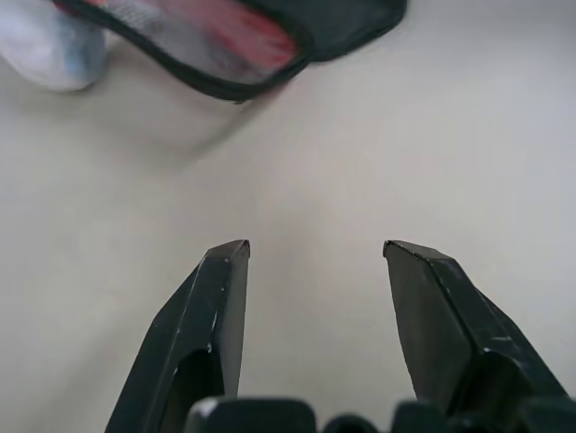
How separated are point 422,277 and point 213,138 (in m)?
0.165

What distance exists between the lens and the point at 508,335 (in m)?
0.063

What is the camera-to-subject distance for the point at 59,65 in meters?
0.204

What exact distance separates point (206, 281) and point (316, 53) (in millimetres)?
216

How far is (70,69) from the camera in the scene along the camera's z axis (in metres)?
0.206

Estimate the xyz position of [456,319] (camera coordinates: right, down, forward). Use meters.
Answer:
(0.030, 0.018, 0.065)

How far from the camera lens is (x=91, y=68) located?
21.2 cm

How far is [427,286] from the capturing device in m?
0.076

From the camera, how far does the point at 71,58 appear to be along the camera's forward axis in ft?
0.667

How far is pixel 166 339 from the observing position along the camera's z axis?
6.3 cm

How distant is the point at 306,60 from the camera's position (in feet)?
0.801

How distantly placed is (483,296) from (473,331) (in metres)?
0.010

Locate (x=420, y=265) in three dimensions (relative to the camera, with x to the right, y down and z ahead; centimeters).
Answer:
(2.9, 1.1, 8.0)

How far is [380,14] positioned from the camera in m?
0.262

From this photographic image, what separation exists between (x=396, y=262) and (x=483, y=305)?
0.100 feet

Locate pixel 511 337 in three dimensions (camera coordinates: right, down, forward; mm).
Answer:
(38, 21, 62)

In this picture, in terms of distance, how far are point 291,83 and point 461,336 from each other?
8.07 inches
